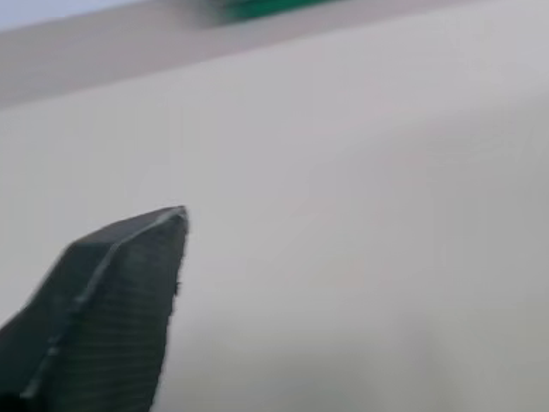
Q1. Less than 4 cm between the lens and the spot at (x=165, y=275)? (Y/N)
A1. N

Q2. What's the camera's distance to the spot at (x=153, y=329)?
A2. About 8.7 cm

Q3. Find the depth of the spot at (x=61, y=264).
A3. About 7.6 cm

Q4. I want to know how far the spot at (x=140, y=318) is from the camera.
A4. About 8.2 cm

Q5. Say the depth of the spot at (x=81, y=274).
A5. About 7.2 cm

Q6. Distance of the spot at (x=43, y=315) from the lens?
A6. About 6.7 cm

